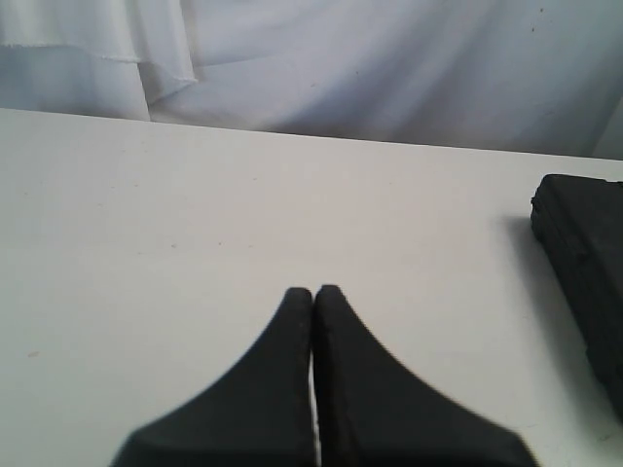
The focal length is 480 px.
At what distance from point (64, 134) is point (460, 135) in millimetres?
631

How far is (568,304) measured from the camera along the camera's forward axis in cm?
39.2

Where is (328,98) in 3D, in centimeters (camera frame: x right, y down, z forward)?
(3.2, -19.1, 80.9)

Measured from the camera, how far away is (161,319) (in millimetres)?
367

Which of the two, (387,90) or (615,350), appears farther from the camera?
(387,90)

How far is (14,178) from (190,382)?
0.364 metres

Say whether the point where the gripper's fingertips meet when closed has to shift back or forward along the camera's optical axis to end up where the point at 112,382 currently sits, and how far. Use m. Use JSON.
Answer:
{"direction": "forward", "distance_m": 0.197}

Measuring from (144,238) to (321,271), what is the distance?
17.2 centimetres

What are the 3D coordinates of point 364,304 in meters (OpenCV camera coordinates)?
(0.045, 0.075, 0.391)

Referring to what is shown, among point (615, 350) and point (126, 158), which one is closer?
point (615, 350)

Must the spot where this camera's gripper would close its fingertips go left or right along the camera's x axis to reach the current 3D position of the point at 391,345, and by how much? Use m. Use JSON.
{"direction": "right", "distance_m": 0.059}

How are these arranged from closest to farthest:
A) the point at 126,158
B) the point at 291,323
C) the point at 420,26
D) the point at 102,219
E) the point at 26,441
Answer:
the point at 291,323 < the point at 26,441 < the point at 102,219 < the point at 126,158 < the point at 420,26

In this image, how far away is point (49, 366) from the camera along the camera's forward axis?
0.325 m

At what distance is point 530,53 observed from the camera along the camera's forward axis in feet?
2.501

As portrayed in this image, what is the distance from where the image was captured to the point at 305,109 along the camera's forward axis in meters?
0.821

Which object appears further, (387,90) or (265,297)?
(387,90)

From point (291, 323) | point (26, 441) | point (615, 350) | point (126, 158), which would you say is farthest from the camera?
point (126, 158)

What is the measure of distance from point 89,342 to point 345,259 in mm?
219

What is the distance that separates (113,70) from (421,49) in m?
0.489

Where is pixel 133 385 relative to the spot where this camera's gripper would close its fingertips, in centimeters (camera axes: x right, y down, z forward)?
(-11.7, 8.2, 19.6)

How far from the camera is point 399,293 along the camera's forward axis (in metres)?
0.405

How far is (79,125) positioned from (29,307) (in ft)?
1.246

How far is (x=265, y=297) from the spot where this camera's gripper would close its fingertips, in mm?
279

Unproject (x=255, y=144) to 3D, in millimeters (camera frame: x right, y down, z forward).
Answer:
(-75, -93, 657)

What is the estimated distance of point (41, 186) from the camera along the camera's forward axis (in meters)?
0.527

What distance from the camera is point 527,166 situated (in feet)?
2.087

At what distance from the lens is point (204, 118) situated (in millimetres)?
837
